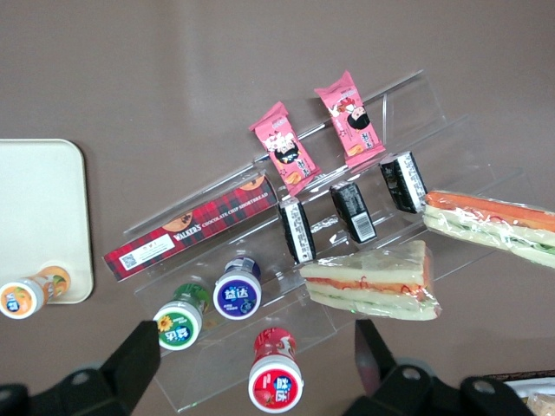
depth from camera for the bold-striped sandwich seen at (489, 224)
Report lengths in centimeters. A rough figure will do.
about 35 centimeters
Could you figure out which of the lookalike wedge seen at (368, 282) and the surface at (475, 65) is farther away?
the surface at (475, 65)
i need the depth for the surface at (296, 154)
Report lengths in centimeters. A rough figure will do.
about 47 centimeters
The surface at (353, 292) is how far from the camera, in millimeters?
about 353 millimeters
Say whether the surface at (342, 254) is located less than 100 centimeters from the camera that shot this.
yes
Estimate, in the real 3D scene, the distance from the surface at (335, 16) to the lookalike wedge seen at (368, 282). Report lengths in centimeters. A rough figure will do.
about 41 centimeters
